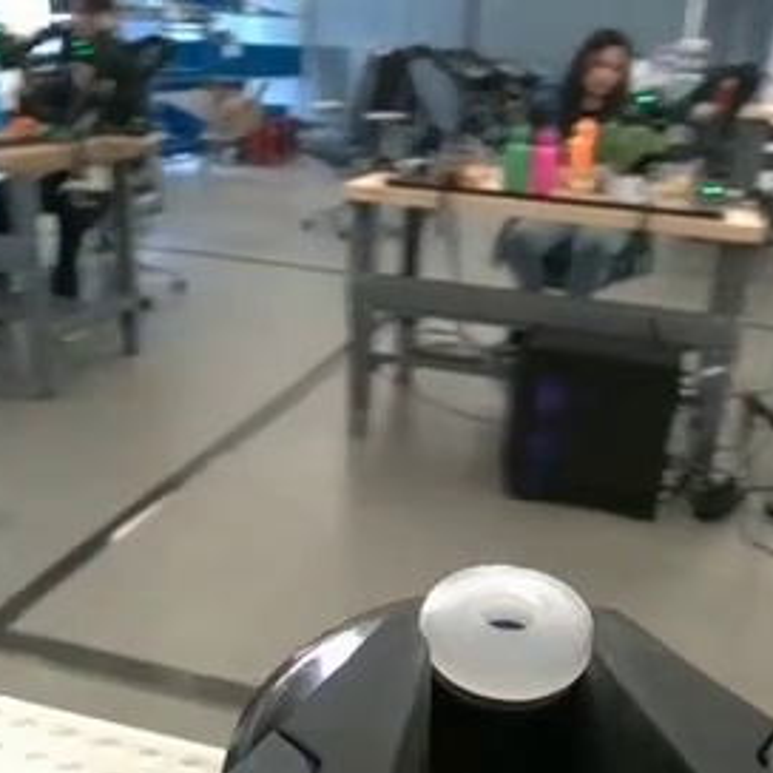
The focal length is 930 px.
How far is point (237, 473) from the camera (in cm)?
287.9
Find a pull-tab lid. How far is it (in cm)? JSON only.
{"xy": [507, 620], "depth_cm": 9.9}
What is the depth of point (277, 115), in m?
6.42
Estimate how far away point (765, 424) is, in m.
3.32
